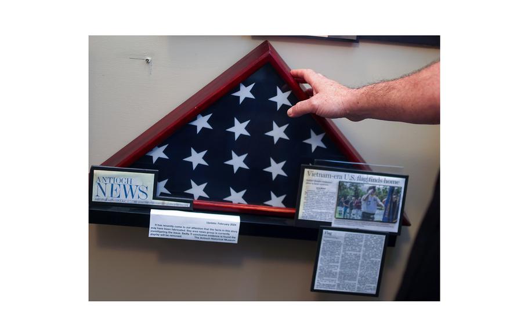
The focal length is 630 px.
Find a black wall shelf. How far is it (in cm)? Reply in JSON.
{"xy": [246, 223], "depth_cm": 123.0}
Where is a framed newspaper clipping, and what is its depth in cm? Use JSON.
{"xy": [352, 198], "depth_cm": 124.7}
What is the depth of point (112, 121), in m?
1.26
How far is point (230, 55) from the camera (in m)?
1.27
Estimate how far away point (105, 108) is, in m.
1.25
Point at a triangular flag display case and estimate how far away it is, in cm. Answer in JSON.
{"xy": [238, 141], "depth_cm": 124.1}
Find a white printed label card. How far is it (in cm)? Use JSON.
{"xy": [194, 226], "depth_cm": 121.9}
